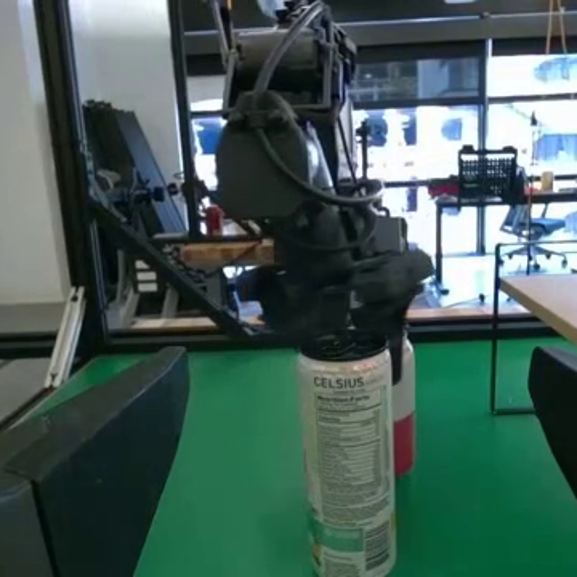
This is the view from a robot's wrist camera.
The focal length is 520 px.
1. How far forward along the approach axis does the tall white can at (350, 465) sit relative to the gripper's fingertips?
Roughly 13.2 cm.
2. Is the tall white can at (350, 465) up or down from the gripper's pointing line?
Down.
